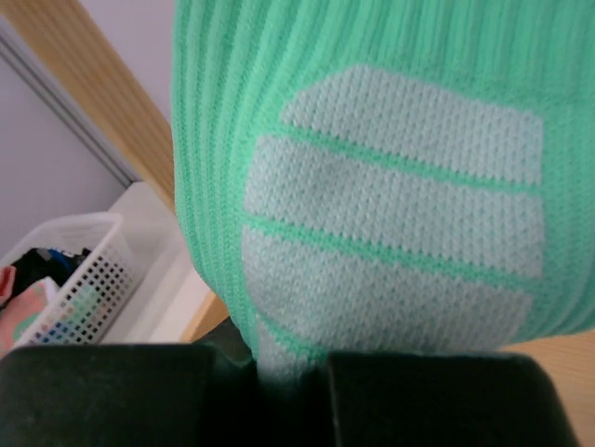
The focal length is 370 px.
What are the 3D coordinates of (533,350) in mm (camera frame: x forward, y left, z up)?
(275, -180, -94)

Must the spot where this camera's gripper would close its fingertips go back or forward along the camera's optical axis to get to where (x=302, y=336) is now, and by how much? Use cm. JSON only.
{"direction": "back", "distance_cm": 9.2}

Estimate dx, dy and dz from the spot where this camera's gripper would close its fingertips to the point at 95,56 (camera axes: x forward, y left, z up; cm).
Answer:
(11.6, 14.5, 14.5)

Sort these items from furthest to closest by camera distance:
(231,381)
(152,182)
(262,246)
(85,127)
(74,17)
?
(85,127), (152,182), (74,17), (262,246), (231,381)

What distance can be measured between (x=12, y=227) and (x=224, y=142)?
89.4cm

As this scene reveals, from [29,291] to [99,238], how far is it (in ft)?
0.410

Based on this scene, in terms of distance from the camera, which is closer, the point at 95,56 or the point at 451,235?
the point at 451,235

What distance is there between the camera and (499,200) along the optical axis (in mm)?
53

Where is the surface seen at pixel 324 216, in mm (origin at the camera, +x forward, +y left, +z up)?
(58, -4, 2)

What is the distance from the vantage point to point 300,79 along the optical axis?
2.31 inches

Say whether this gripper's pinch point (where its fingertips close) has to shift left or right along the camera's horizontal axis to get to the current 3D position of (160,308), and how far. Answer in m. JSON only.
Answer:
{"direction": "left", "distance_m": 0.188}

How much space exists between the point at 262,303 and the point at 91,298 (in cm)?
51.1

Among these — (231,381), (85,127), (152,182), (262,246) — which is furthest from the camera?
(85,127)

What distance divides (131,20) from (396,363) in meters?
0.698

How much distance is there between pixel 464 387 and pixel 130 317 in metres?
0.567

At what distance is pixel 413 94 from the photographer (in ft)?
0.182

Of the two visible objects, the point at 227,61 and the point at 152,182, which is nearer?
the point at 227,61

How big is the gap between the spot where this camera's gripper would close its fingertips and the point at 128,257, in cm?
46.6

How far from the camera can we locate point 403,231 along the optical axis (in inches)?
2.20

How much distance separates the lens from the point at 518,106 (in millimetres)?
53

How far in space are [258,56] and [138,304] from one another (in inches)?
21.54

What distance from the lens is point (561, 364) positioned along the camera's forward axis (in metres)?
0.261

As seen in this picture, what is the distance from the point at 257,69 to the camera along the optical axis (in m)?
0.061

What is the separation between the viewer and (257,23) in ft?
0.196

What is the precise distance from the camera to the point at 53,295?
18.19 inches

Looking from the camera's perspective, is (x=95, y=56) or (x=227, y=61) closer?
(x=227, y=61)

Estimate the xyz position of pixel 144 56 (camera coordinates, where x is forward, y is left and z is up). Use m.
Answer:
(0.622, 0.264, 0.293)
